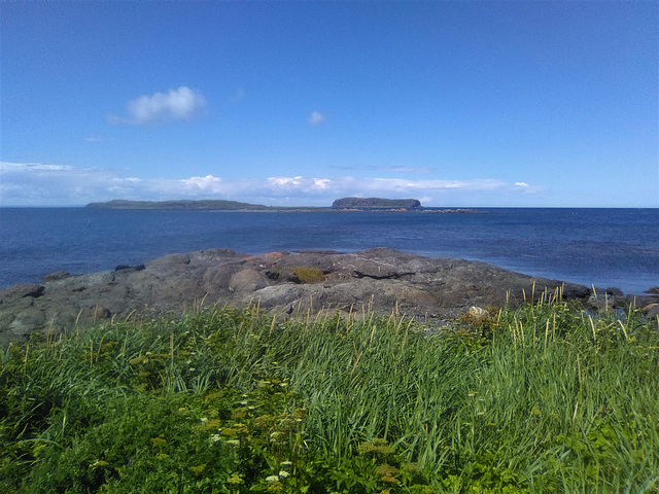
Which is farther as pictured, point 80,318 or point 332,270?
point 332,270

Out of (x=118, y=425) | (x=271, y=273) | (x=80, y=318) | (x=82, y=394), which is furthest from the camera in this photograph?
(x=271, y=273)

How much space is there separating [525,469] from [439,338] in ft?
13.0

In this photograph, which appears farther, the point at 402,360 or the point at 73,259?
the point at 73,259

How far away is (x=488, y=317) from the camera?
855cm

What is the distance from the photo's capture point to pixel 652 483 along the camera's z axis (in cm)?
302

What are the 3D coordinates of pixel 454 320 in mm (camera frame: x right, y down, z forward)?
(2354, 1385, 9477)

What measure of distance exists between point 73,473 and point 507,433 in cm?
348

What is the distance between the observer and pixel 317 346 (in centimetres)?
679

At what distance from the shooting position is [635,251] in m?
37.3

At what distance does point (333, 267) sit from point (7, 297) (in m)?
12.5

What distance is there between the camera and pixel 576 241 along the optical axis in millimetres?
47156

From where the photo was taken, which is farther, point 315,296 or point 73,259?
point 73,259

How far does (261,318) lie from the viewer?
8.38m

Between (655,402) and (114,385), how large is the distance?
547 cm

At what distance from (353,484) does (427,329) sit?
7.91 m

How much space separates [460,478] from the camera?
3.72 metres

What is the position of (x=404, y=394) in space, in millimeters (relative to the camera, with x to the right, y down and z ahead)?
(780, 1545, 5266)

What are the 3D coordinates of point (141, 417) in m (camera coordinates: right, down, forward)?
(-1.48, 1.34, 3.97)

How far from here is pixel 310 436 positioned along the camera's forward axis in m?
4.29

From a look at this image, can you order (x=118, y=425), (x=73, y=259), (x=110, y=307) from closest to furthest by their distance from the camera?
(x=118, y=425) → (x=110, y=307) → (x=73, y=259)

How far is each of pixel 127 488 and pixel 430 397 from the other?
2910 millimetres

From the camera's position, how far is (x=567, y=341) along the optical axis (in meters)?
6.90
